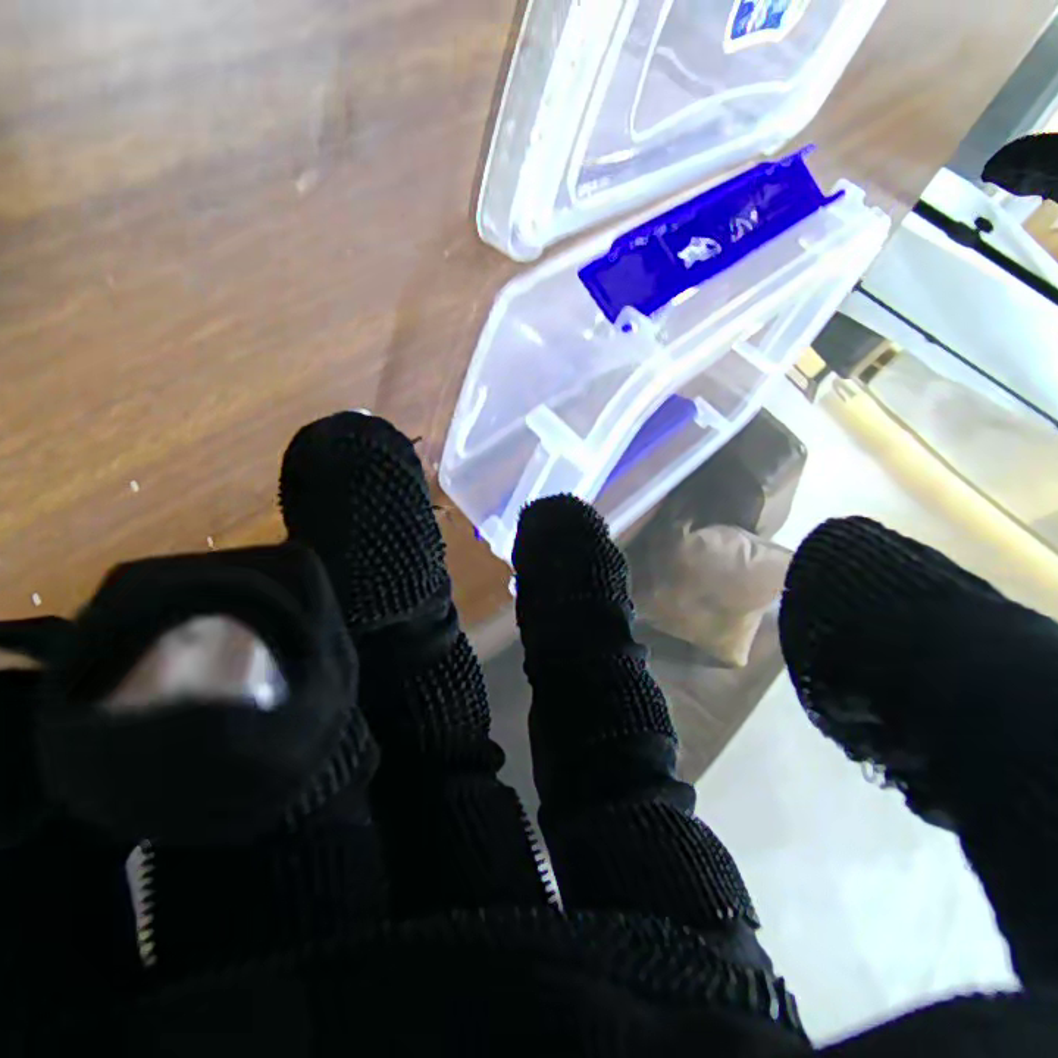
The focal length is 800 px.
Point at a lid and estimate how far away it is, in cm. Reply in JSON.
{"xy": [647, 332], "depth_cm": 25.4}
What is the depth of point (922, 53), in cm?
45.9
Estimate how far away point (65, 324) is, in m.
0.156
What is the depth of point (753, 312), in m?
0.288
